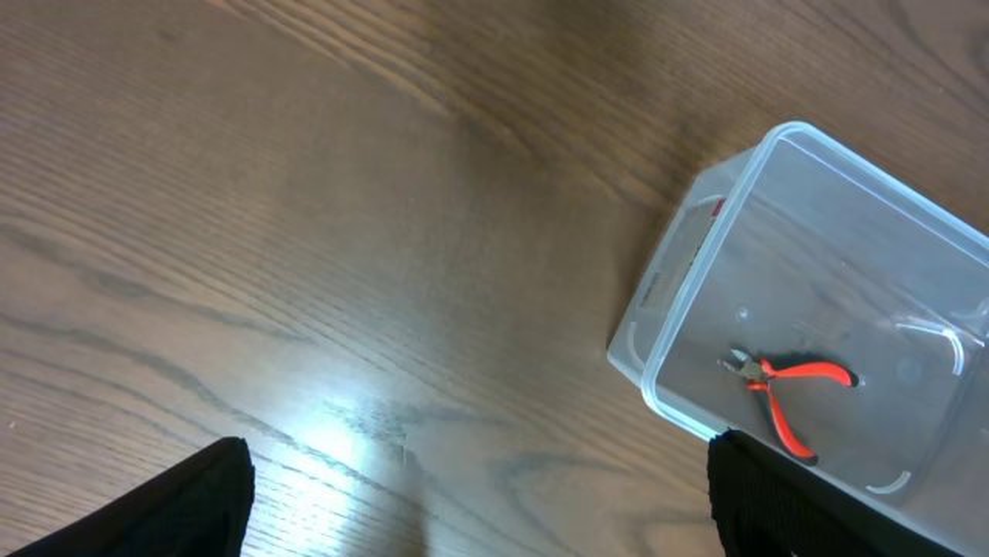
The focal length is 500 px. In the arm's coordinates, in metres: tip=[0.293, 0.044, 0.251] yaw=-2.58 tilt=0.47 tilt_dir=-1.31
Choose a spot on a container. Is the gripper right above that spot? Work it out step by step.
Container: at (812, 262)
Going straight down, the gripper lands at: (439, 324)
Error right in the image ≈ 0.288 m
Error up in the image ≈ 0.048 m
Image right, in the arm's axes = (cos(yaw), sin(yaw)) = (cos(-2.58), sin(-2.58)) = (-0.846, -0.533)
Image up, in the arm's axes = (-sin(yaw), cos(yaw)) = (0.533, -0.846)
Move = error right * image right + error up * image up = 0.288 * (-0.846, -0.533) + 0.048 * (0.533, -0.846) = (-0.218, -0.194) m
New position = tip + move = (0.293, 0.044) + (-0.218, -0.194) = (0.075, -0.150) m
Length of the move = sqrt((-0.218)^2 + (-0.194)^2) = 0.292 m
Lined up (within 0.02 m)? 0.292 >= 0.02, so no
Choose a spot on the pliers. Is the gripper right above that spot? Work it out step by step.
Pliers: at (753, 370)
Going straight down, the gripper lands at: (439, 324)
Error right in the image ≈ 0.241 m
Error up in the image ≈ -0.036 m
Image right, in the arm's axes = (cos(yaw), sin(yaw)) = (cos(-2.58), sin(-2.58)) = (-0.846, -0.533)
Image up, in the arm's axes = (-sin(yaw), cos(yaw)) = (0.533, -0.846)
Move = error right * image right + error up * image up = 0.241 * (-0.846, -0.533) + (-0.036) * (0.533, -0.846) = (-0.223, -0.098) m
New position = tip + move = (0.293, 0.044) + (-0.223, -0.098) = (0.070, -0.054) m
Length of the move = sqrt((-0.223)^2 + (-0.098)^2) = 0.244 m
Lined up (within 0.02 m)? 0.244 >= 0.02, so no
